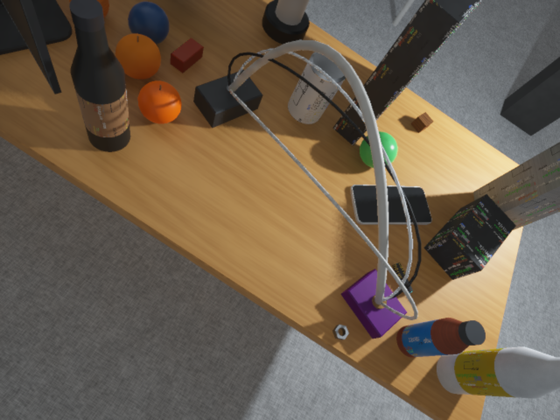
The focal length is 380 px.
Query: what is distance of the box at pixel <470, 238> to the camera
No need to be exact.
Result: About 25 inches from the camera.
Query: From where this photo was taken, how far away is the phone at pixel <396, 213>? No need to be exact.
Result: Estimated at 27 inches.
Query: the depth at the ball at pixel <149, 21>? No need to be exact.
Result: Somewhere near 24 inches.
